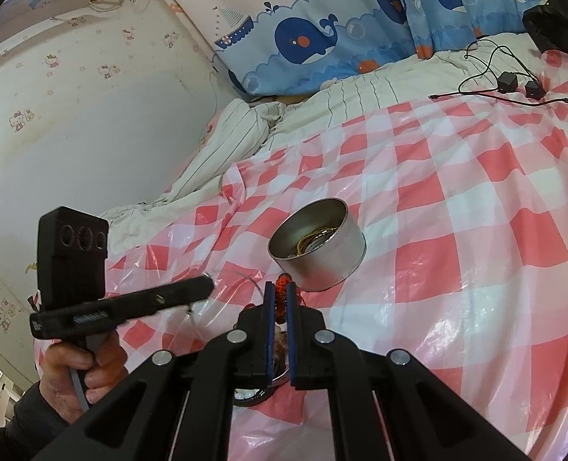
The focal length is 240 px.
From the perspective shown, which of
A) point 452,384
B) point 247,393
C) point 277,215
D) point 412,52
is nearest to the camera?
point 452,384

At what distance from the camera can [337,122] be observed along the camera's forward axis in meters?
0.649

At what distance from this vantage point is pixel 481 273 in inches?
5.15

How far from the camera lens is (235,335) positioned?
0.078m

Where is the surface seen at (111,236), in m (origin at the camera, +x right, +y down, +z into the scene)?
(-0.498, 0.017, 0.567)

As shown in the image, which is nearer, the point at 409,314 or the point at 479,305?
the point at 479,305

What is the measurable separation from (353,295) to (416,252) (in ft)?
0.221

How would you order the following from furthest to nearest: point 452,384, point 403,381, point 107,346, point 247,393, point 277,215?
1. point 277,215
2. point 247,393
3. point 107,346
4. point 452,384
5. point 403,381

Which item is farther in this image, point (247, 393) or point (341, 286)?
point (341, 286)

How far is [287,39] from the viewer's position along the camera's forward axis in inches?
29.59

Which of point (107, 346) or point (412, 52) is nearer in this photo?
point (107, 346)

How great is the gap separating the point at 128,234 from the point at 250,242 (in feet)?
1.497

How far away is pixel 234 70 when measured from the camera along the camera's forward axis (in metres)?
0.890

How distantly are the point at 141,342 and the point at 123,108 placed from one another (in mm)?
1052

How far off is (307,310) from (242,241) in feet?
0.799

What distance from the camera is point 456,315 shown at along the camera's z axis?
12.7 centimetres

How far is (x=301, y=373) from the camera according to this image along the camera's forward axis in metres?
0.065

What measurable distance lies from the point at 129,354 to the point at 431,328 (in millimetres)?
414

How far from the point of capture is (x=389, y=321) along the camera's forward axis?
0.162 meters

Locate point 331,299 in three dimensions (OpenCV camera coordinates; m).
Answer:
(0.045, 0.065, 0.217)

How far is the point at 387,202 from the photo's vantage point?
0.876 ft

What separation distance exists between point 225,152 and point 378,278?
0.698 m

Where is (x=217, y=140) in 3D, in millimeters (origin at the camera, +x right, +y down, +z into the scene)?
(-232, -317, 780)
